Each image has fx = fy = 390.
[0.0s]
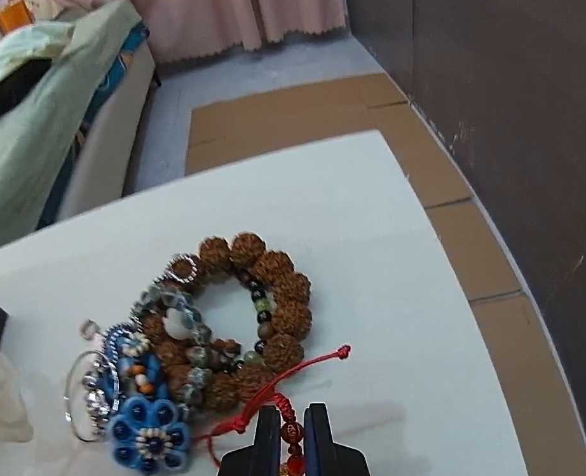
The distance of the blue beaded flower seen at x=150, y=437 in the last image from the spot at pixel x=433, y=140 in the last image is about 983 mm.
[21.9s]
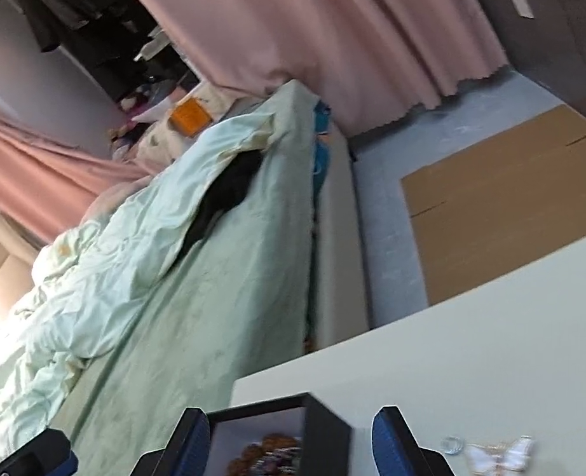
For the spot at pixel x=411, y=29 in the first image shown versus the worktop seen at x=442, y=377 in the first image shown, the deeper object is the spot at pixel x=411, y=29 in the first image shown.
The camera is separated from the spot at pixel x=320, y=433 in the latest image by 217 mm.
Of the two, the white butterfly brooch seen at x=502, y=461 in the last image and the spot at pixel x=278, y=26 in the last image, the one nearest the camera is the white butterfly brooch seen at x=502, y=461 in the last image.
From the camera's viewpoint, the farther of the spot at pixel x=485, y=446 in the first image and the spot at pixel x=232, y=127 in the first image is the spot at pixel x=232, y=127 in the first image.
